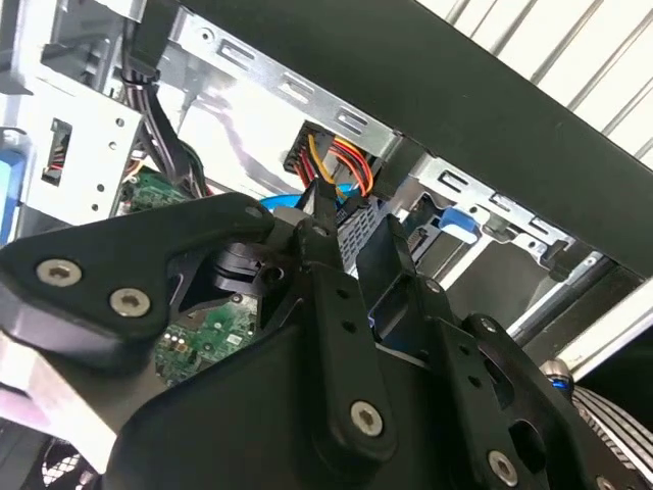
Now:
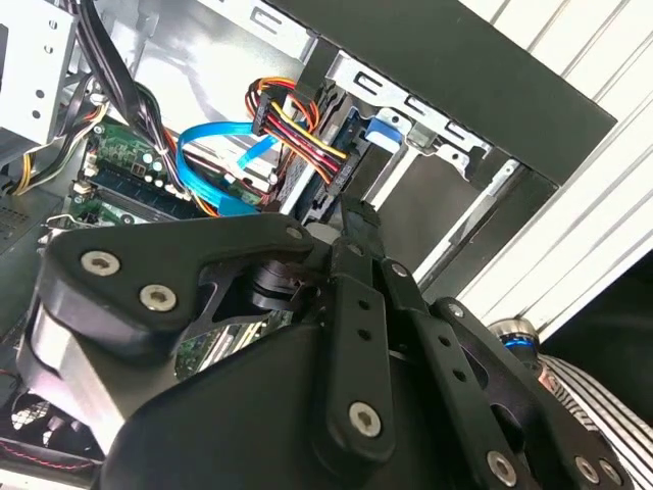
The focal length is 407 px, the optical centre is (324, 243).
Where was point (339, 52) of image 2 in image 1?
[424, 151]
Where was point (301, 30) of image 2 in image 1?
[386, 130]
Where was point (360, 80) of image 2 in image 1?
[445, 178]
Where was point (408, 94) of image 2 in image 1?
[494, 192]
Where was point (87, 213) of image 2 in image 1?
hidden
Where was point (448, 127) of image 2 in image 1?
[532, 222]
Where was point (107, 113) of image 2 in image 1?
[144, 164]
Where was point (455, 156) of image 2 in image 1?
[532, 244]
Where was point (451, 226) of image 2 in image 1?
[523, 312]
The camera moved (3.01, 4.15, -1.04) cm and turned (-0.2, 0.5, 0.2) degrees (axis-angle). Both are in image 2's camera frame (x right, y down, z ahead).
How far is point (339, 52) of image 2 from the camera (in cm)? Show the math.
Same point in image 1: (424, 151)
Lens distortion: small
With the camera's turn undone = (424, 151) rotated by (0.2, -0.5, -0.2) degrees = (420, 149)
Parallax in y = 149 − 52 = 97 px
Pixels from centre = 149 − 243 = -94 px
Depth = (focal length × move down − pixels from centre × move ahead) / parallax = (407 × 4.15 − (-94) × (-1.04)) / 97 = (1689.05 − 97.76) / 97 = 1591.29 / 97 = 16.4 cm
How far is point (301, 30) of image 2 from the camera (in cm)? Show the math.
Same point in image 1: (386, 130)
Lens distortion: small
With the camera's turn undone = (386, 130) rotated by (0.2, -0.5, -0.2) degrees = (382, 128)
Parallax in y = 128 − 30 = 98 px
Pixels from centre = 128 − 243 = -115 px
Depth = (focal length × move down − pixels from centre × move ahead) / parallax = (407 × 4.15 − (-115) × (-1.04)) / 98 = (1689.05 − 119.6) / 98 = 1569.45 / 98 = 16.0 cm
